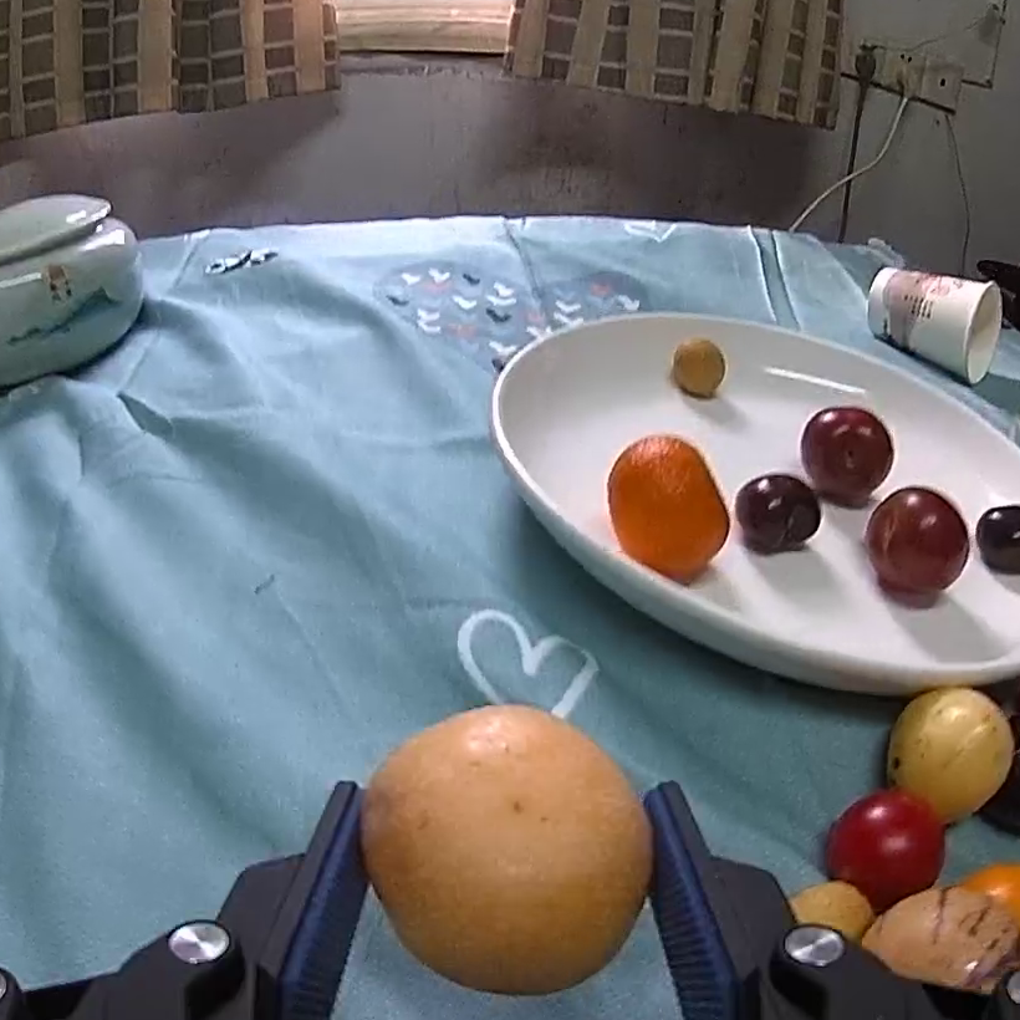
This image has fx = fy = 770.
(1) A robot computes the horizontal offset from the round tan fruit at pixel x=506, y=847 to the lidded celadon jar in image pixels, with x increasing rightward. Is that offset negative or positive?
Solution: negative
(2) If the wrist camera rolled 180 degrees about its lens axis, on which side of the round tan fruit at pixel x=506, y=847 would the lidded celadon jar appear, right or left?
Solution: right
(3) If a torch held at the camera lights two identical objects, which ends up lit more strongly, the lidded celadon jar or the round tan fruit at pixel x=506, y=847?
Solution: the round tan fruit
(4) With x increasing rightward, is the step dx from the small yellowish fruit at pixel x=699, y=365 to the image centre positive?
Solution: no
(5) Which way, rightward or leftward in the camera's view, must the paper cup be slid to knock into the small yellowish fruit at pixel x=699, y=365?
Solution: leftward
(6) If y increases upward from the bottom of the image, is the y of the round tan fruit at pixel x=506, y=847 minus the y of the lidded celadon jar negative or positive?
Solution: negative
